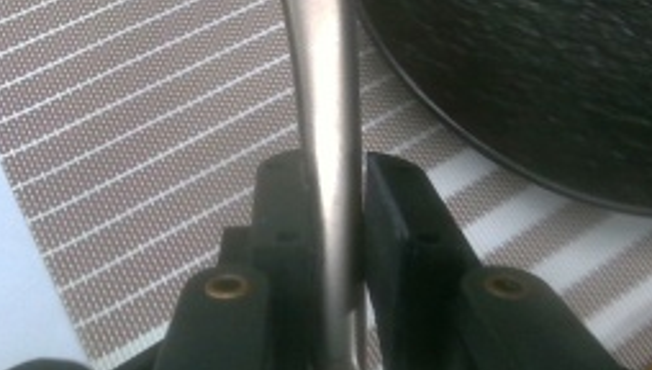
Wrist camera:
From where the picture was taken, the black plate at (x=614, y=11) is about 21.4 centimeters away.
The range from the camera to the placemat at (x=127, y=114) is 18.9 centimeters.
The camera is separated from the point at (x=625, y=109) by 20.0 centimeters.
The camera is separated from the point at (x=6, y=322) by 16.4 centimeters.
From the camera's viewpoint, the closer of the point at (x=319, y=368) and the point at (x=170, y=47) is the point at (x=319, y=368).
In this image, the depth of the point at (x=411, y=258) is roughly 7.4 centimeters.
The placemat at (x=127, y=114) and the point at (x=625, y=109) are 17.3 centimeters apart.
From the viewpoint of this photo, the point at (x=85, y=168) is 18.2 centimeters away.
